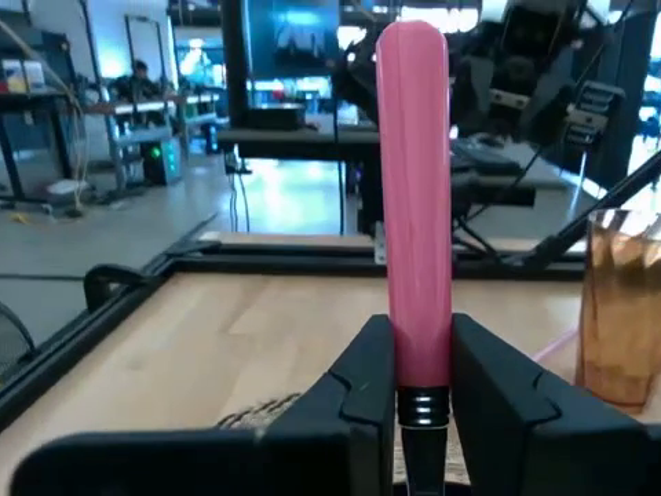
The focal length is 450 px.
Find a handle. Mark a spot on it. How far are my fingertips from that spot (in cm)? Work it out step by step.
Where the fingertips would meet: pixel (416, 331), depth ≈ 11.0 cm
Handle: pixel (412, 207), depth ≈ 9.4 cm
Forward = object depth - fingertip depth = 9.4 - 11.0 = -1.6 cm
Right of the fingertips ≈ -0.2 cm
Down from the fingertips ≈ -2.9 cm
Distance = √(forward² + right² + down²) = √((-1.6)² + (-0.2)² + (-2.9)²) = 3.3 cm
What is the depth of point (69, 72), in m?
4.011
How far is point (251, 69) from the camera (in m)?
0.951
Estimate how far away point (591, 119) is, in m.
0.385
